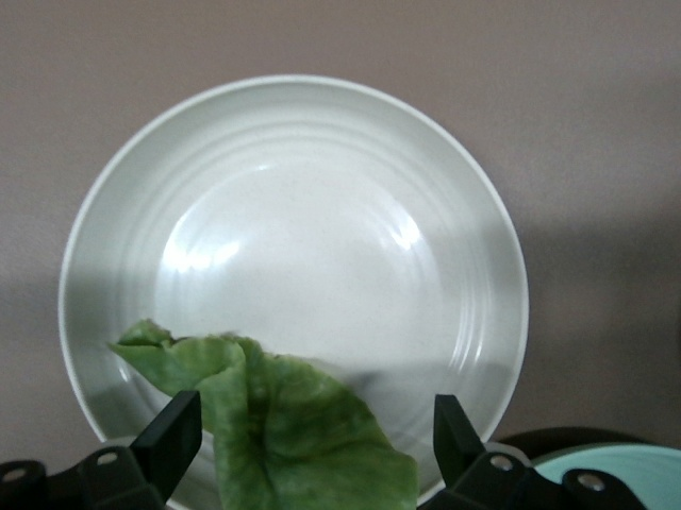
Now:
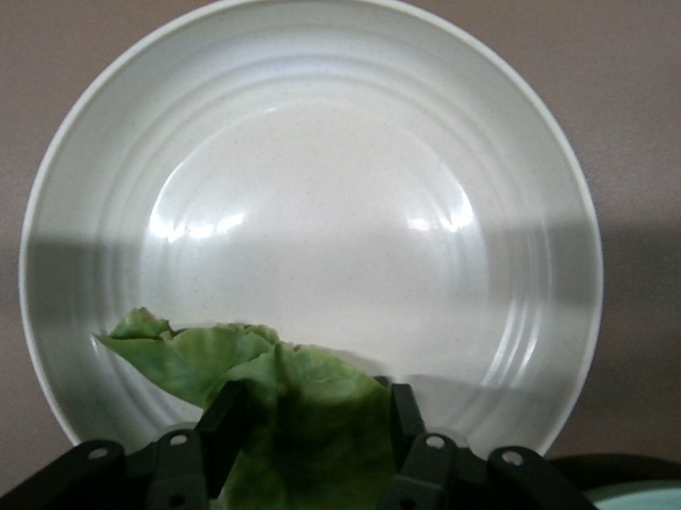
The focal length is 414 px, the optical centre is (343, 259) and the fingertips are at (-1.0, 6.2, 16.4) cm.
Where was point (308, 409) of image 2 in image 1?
[285, 407]
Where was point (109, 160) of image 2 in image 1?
[126, 215]
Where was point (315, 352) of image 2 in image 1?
[291, 360]
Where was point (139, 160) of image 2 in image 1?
[150, 214]
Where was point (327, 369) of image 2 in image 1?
[300, 373]
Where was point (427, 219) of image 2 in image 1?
[388, 247]
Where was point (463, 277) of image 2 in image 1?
[422, 292]
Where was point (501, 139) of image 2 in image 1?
[441, 179]
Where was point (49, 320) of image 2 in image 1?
[81, 333]
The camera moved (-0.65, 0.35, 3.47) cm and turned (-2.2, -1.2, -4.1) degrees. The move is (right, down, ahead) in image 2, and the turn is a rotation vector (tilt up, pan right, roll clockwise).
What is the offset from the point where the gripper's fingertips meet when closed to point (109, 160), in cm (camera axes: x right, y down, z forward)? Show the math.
Match in image 1: (126, 215)
Lens distortion: small
Without the rotation = (126, 215) rotated by (2.2, 1.2, 4.1) degrees = (140, 184)
Shift in x = 140 - 109 = 31 px
Pixels from centre = 140 - 343 = -203 px
Depth = (focal length · move right - pixels from centre · move ahead) / shift = (414 · (-0.65) - (-203) · 3.47) / 31 = (-269.1 - (-704.41)) / 31 = 435.31 / 31 = 14.0 cm
Right of the camera = (x - centre x) · depth / focal length = (109 - 343) · 14.0 / 414 = -7.9 cm
Down from the camera = (y - centre y) · depth / focal length = (160 - 259) · 14.0 / 414 = -3.3 cm
From the fingertips = (right, down, depth) - fingertips = (-7.9, -3.3, 14.0) - (-1.0, 6.2, 16.4) = (-6.9, -9.5, -2.4) cm
Between the fingers? no
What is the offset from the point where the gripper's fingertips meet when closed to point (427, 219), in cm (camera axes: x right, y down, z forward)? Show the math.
Match in image 1: (388, 247)
Lens distortion: small
Without the rotation = (388, 247) rotated by (2.2, 1.2, 4.1) degrees = (398, 235)
Shift in x = 398 - 427 = -29 px
Pixels from centre = 398 - 343 = 55 px
Depth = (focal length · move right - pixels from centre · move ahead) / shift = (414 · (-0.65) - 55 · 3.47) / (-29) = (-269.1 - 190.85) / (-29) = -459.95 / (-29) = 15.9 cm
Right of the camera = (x - centre x) · depth / focal length = (427 - 343) · 15.9 / 414 = 3.2 cm
Down from the camera = (y - centre y) · depth / focal length = (219 - 259) · 15.9 / 414 = -1.5 cm
From the fingertips = (right, down, depth) - fingertips = (3.2, -1.5, 15.9) - (-1.0, 6.2, 16.4) = (4.2, -7.7, -0.5) cm
Between the fingers? no
